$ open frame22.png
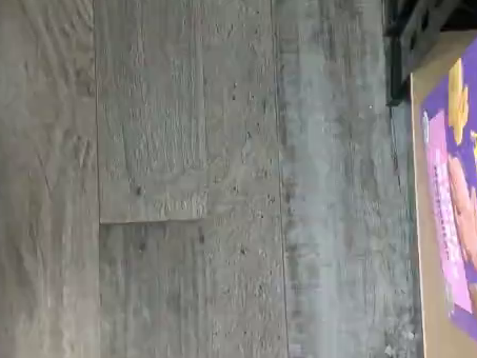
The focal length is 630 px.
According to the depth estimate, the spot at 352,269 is 47 cm from the camera.
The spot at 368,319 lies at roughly 47 cm from the camera.
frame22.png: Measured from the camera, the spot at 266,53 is 50 cm away.
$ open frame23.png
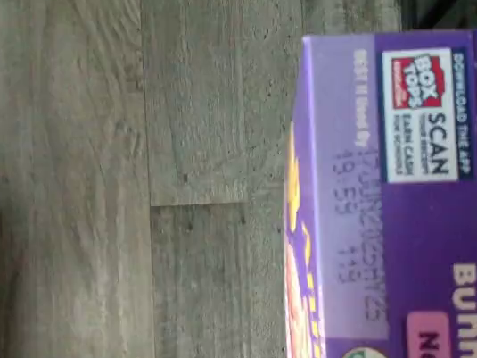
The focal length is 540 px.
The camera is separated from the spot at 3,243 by 47 cm.
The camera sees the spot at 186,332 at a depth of 46 cm.
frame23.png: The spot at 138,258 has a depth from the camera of 47 cm.
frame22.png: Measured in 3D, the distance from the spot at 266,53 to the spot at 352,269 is 18 cm.
